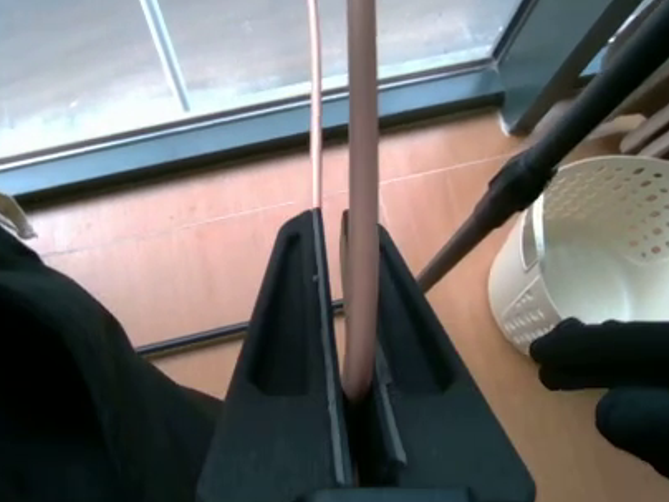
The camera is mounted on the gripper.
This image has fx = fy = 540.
distance from the spot at pixel [250, 216] to the spot at pixel [461, 159]?
A. 18.9 inches
B. 40.7 inches
Answer: A. 18.9 inches
the camera and the spot at pixel [163, 312] less than 30 inches apart?
A. No
B. Yes
Answer: A. No
Along the viewing direction, how far away is the spot at pixel [646, 277]?
A. 17.0 inches
B. 27.2 inches
C. 43.6 inches
Answer: C. 43.6 inches
Please estimate how far the spot at pixel [646, 277] lies from the spot at pixel [163, 312].
A. 76.9 inches
B. 9.3 inches
C. 18.8 inches
D. 38.0 inches
Answer: D. 38.0 inches
I want to know how far the spot at pixel [557, 410] is from the spot at pixel [492, 328].
A. 1.8 inches
B. 7.7 inches
C. 3.7 inches
Answer: B. 7.7 inches
Estimate how far from the lens the spot at pixel [461, 159] is.
A. 48.0 inches
B. 28.7 inches
C. 134.0 inches
D. 80.2 inches
Answer: A. 48.0 inches
distance from camera to the spot at pixel [250, 216]?
A. 32.4 inches
B. 45.8 inches
C. 64.5 inches
Answer: B. 45.8 inches
How far away from the viewer does the spot at pixel [557, 410] sit?
A. 43.0 inches
B. 19.9 inches
Answer: A. 43.0 inches
